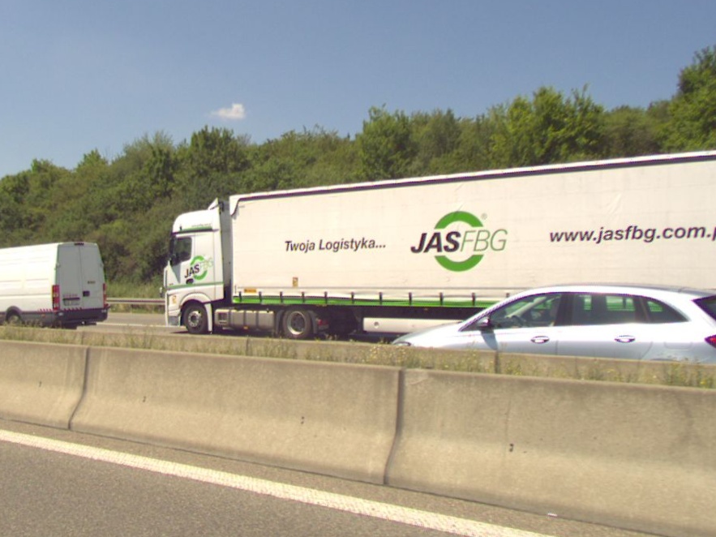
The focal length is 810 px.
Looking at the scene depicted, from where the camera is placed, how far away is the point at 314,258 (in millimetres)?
21233

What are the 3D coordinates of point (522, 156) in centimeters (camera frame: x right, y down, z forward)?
(818, -555, 4395)

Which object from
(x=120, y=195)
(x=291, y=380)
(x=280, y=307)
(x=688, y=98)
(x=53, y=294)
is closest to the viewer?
(x=291, y=380)

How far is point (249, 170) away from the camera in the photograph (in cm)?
5411

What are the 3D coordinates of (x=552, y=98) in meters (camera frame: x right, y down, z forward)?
(9.82, -8.58, 44.82)

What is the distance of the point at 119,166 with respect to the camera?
6283cm

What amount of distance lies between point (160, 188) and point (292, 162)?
1029cm

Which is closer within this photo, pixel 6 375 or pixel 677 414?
pixel 677 414

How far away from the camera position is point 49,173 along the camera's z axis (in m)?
67.4

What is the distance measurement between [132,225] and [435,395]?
48.7m

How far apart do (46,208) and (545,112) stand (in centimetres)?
3773

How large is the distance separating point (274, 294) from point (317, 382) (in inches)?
617

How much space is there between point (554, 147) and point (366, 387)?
4070 cm

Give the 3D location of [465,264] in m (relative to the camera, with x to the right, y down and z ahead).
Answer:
(2.34, -0.11, 19.19)

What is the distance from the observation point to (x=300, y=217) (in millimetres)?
21479

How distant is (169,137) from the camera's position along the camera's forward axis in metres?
66.4

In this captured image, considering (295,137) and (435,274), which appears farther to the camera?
(295,137)

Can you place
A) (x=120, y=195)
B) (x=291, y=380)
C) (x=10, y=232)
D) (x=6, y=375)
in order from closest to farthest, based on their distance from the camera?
(x=291, y=380) < (x=6, y=375) < (x=120, y=195) < (x=10, y=232)

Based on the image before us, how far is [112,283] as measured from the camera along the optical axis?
72.7 feet

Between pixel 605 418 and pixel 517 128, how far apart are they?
132 ft

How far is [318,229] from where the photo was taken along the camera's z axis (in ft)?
69.5

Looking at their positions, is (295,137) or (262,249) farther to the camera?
(295,137)

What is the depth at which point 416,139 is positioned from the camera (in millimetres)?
51843
